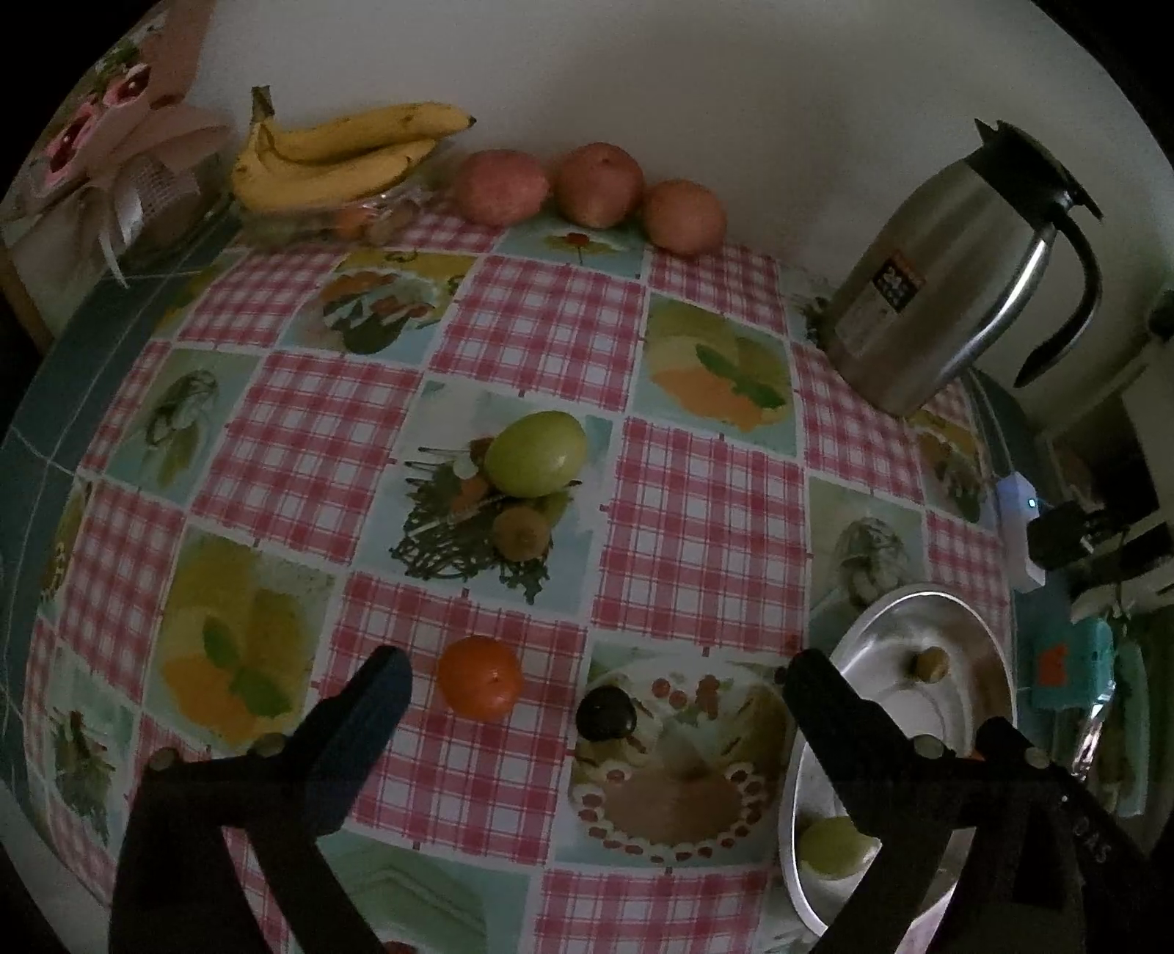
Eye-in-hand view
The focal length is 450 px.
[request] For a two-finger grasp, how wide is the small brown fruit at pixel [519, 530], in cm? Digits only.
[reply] 2.7
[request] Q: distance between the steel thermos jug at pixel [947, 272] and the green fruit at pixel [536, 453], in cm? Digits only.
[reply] 30.3
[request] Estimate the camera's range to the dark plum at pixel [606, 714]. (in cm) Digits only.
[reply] 18.2
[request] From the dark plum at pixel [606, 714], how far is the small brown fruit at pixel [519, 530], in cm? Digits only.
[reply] 9.0
